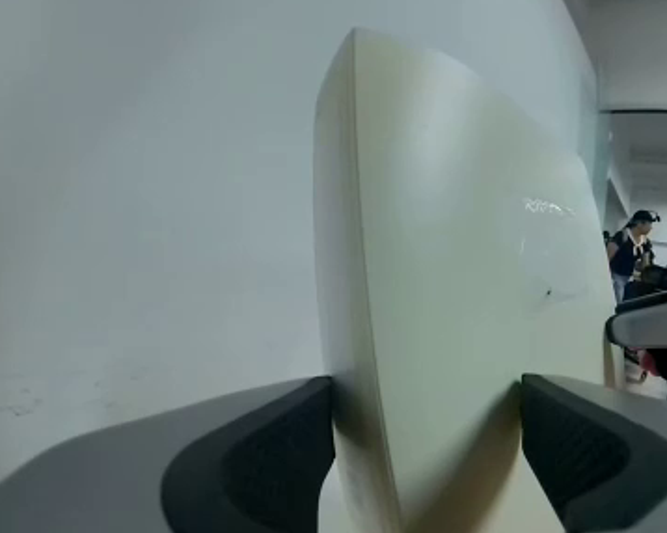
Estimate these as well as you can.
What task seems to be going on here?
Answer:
Grasping an off-white object
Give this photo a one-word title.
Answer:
Gripping
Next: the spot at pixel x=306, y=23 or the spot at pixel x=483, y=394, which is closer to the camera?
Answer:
The spot at pixel x=483, y=394
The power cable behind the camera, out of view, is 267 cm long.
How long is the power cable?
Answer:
The power cable is 267 cm long.
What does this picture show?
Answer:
A gripper with dark-tipped jaws is around a smooth, off-white object in front of a pale surface, with a person in a dark cap in the background at the right.
